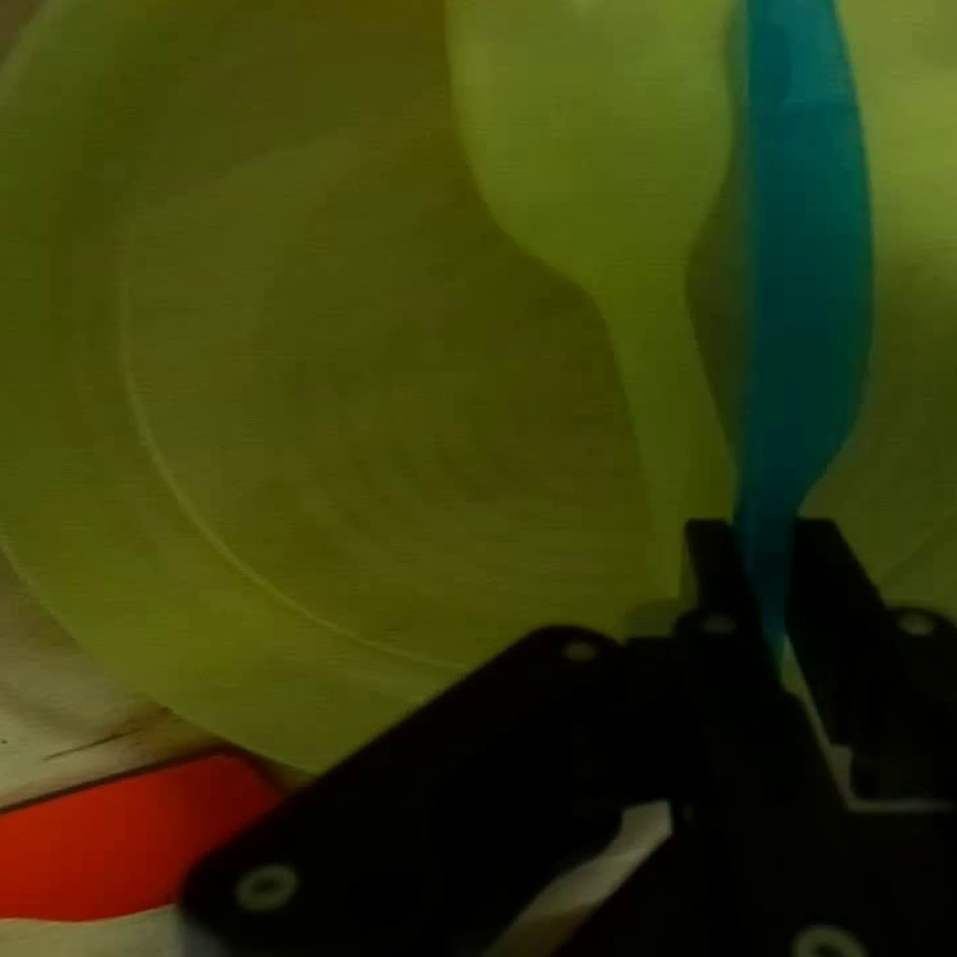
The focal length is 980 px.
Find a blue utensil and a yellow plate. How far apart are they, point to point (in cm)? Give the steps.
Blue utensil: pixel (803, 294), depth ≈ 14.5 cm
Yellow plate: pixel (27, 346), depth ≈ 14.0 cm
Difference in the image plane ≈ 11.3 cm
Depth difference = 14.5 - 14.0 = 0.5 cm
Total distance = sqrt(difference in the image plane^2 + depth difference^2) = sqrt(11.3^2 + 0.5^2) = 11.3 cm
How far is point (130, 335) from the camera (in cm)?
14.6
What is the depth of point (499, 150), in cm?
13.3
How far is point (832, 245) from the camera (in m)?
0.14
